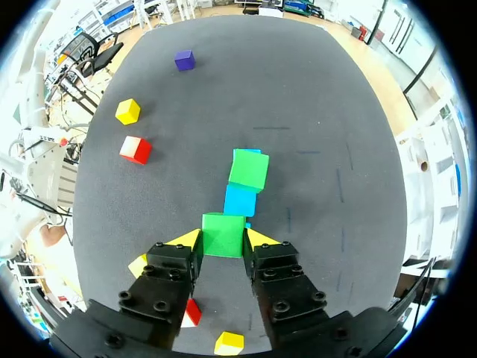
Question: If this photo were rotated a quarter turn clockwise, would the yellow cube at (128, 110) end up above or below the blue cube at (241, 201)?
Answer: above

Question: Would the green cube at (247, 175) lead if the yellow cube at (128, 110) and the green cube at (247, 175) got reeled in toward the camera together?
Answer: yes

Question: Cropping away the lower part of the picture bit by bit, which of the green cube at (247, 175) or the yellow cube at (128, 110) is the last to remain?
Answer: the yellow cube

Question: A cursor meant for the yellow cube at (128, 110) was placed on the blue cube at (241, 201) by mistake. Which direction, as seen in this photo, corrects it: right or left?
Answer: left

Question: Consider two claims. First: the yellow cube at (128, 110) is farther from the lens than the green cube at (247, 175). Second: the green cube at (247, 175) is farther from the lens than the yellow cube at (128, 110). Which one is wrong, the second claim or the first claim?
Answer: the second claim

